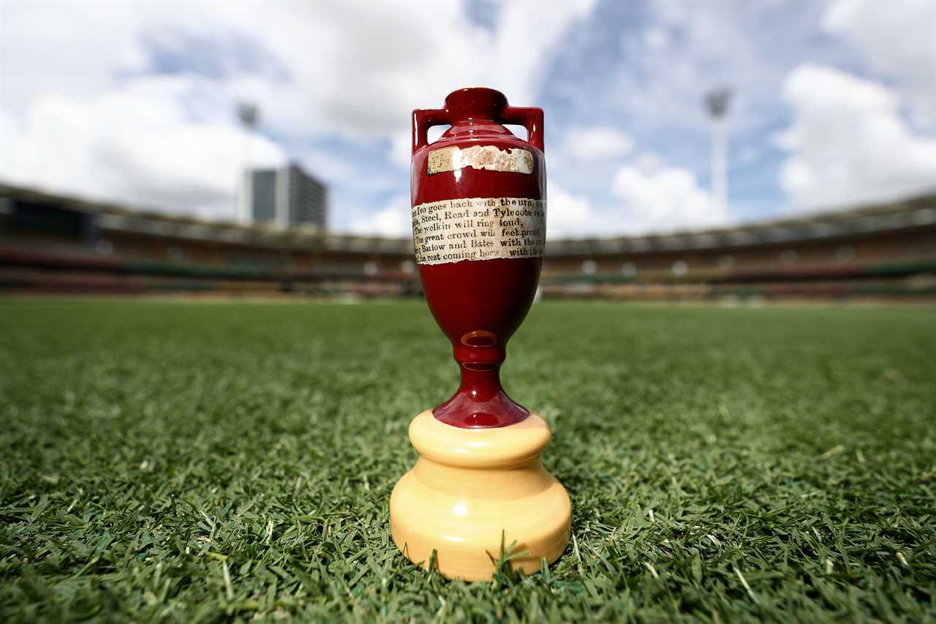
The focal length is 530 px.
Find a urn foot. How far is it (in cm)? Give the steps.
Pixel: (478, 500)
Endpoints: (392, 494), (570, 505)
Size in pixels = sqrt((570 - 392)**2 + (505 - 494)**2) = 178 px
Physical size ~ 5.3 cm
Depth = focal length * physical size / size in pixels = 530 * 5.3 / 178 = 15.8 cm
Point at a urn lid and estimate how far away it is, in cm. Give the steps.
Pixel: (474, 104)
Endpoints: (445, 106), (507, 101)
Size in pixels = sqrt((507 - 445)**2 + (106 - 101)**2) = 62 px
Physical size ~ 2.0 cm
Depth = focal length * physical size / size in pixels = 530 * 2.0 / 62 = 17.1 cm
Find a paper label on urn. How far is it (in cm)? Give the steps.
Pixel: (478, 230)
Endpoints: (413, 233), (545, 225)
Size in pixels = sqrt((545 - 413)**2 + (233 - 225)**2) = 132 px
Physical size ~ 4.0 cm
Depth = focal length * physical size / size in pixels = 530 * 4.0 / 132 = 16.1 cm
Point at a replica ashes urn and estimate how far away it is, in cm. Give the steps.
Pixel: (480, 324)
Endpoints: (477, 88), (480, 579)
Size in pixels = sqrt((480 - 477)**2 + (579 - 88)**2) = 491 px
Physical size ~ 14.9 cm
Depth = focal length * physical size / size in pixels = 530 * 14.9 / 491 = 16.1 cm
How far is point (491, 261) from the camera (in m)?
0.158
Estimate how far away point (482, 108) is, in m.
0.171
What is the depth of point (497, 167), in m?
0.156
